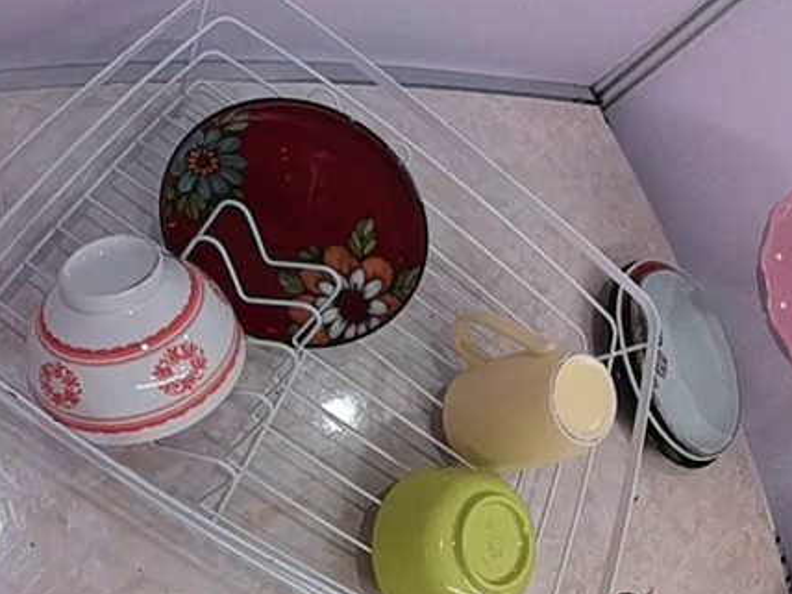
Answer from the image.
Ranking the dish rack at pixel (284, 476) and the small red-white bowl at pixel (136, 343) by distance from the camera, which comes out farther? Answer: the dish rack
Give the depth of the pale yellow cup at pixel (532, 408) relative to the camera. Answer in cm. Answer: 37.1 cm
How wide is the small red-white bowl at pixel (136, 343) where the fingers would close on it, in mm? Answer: 95 mm
